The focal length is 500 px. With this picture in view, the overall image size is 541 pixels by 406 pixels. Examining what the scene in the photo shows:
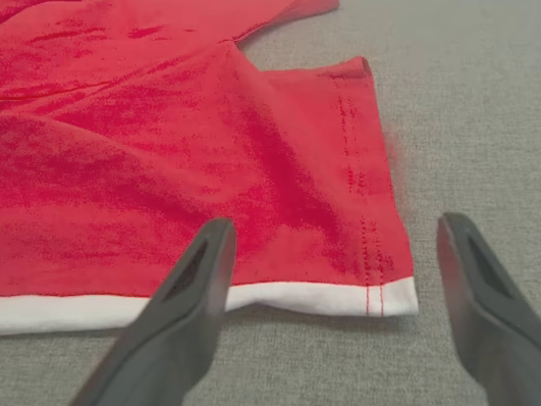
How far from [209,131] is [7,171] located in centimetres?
9.3

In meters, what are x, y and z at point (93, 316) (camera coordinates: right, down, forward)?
(-0.065, 0.042, 0.197)

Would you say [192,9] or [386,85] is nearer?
[386,85]

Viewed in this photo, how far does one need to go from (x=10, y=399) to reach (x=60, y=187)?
0.296 ft

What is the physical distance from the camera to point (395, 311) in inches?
6.39

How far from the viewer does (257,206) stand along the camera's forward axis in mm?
214

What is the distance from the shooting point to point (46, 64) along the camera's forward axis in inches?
12.50

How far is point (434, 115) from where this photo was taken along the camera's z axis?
0.804 feet

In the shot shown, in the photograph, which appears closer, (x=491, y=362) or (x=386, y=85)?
(x=491, y=362)

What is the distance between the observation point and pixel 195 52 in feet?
0.990

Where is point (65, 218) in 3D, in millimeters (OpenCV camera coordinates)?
(-86, 7, 226)

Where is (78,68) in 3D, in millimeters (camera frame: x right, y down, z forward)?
(-116, -82, 318)

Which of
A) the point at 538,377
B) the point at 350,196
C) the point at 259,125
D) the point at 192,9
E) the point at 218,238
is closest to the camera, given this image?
the point at 538,377

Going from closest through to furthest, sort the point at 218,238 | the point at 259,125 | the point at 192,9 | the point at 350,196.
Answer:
the point at 218,238
the point at 350,196
the point at 259,125
the point at 192,9

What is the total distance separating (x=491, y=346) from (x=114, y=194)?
0.610 ft

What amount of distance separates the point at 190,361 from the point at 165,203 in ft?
0.464

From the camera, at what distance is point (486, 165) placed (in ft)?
0.710

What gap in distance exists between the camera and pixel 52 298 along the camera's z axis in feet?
0.673

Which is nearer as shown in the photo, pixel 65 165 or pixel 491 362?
pixel 491 362

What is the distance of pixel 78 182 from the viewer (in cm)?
23.6

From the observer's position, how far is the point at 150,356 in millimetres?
76

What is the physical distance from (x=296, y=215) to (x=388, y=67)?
12.8 centimetres

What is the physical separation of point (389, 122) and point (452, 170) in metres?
0.044
